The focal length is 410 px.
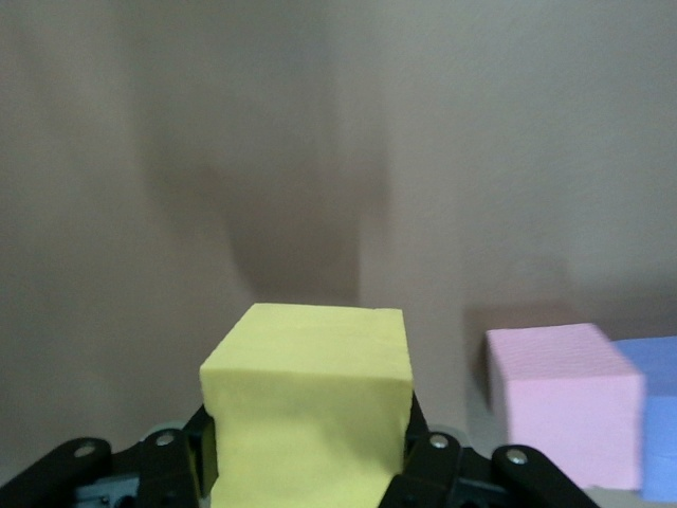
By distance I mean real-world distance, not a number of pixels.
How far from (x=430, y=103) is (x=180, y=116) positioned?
0.15 m

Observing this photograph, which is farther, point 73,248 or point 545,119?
point 73,248

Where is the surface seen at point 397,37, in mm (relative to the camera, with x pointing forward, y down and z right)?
(222, -120, 30)

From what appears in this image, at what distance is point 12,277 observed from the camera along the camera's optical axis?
30.2 cm

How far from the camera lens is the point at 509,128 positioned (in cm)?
22.4

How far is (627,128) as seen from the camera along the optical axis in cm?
21.4

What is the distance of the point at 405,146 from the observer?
0.23 m

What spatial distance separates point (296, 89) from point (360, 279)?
0.12 meters

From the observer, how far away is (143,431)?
1.046 ft

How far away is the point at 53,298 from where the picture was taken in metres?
0.30

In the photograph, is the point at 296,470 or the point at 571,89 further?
the point at 571,89

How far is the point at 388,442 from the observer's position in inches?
4.73

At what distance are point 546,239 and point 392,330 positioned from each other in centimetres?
13.8

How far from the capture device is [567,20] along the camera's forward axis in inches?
8.14

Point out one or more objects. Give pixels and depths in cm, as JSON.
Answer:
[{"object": "pink block", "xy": [561, 406], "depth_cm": 19.8}, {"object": "yellow block", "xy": [308, 402], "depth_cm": 11.9}]

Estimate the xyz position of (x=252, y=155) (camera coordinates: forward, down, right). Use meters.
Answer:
(0.251, -0.063, -0.055)

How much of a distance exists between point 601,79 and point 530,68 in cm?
3.6

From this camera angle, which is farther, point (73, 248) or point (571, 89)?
point (73, 248)
